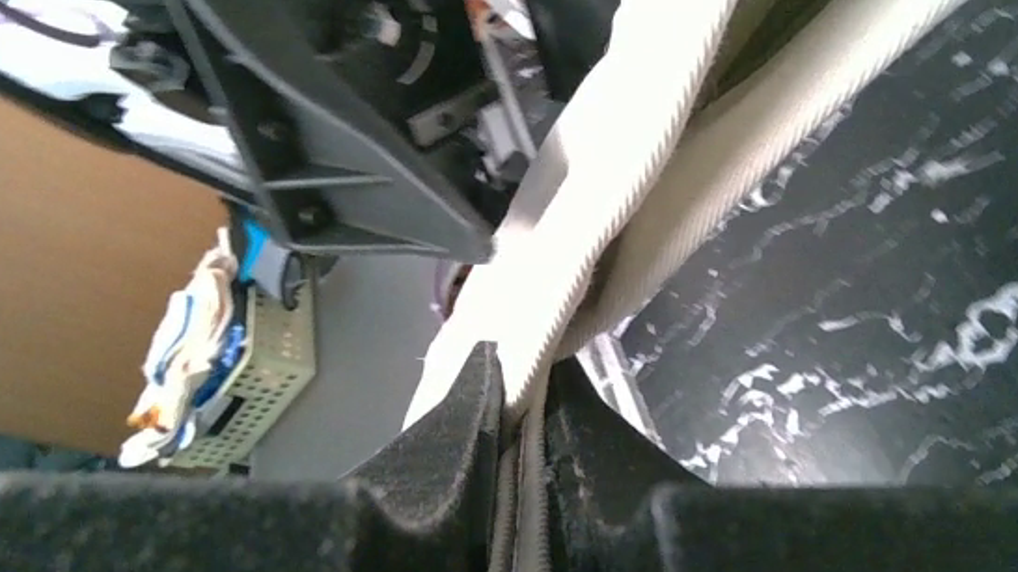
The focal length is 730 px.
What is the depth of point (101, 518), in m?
0.032
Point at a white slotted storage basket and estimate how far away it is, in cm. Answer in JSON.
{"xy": [275, 369], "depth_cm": 77.6}
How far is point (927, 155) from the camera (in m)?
0.375
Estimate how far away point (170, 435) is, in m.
0.770
